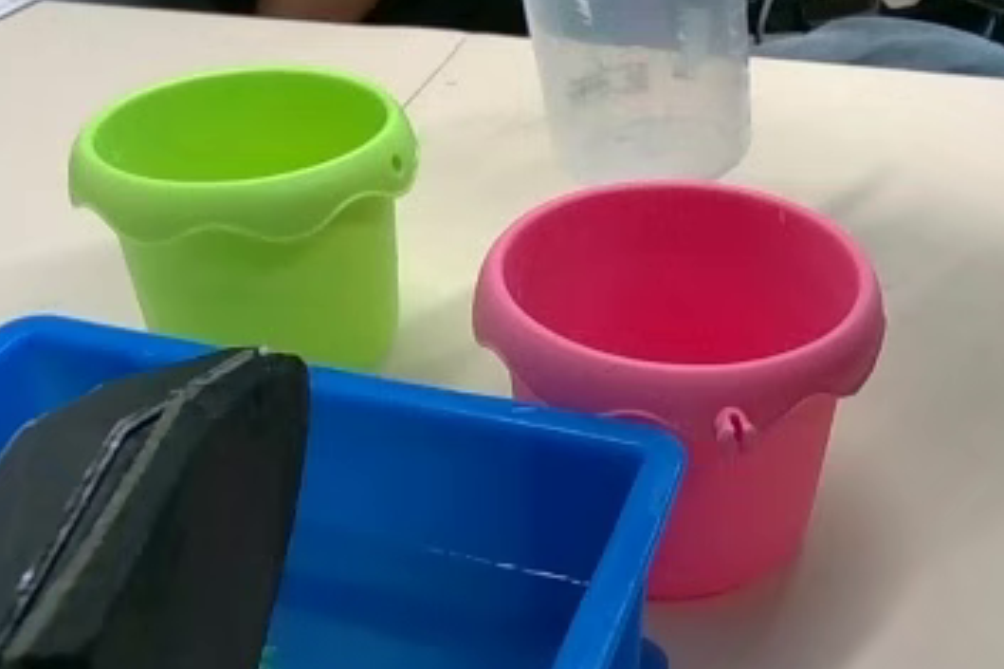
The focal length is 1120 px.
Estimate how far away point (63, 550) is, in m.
0.062
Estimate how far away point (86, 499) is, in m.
0.066
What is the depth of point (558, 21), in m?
0.447
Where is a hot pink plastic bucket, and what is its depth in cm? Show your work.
Position in the image: (632, 328)
Endpoints: (596, 188), (812, 506)
Apparent size = sqrt((812 - 596)^2 + (506 - 188)^2) = 384 px
True size: about 12.4 cm
Depth = focal length * true size / apparent size = 1120 * 12.4 / 384 = 36.2 cm
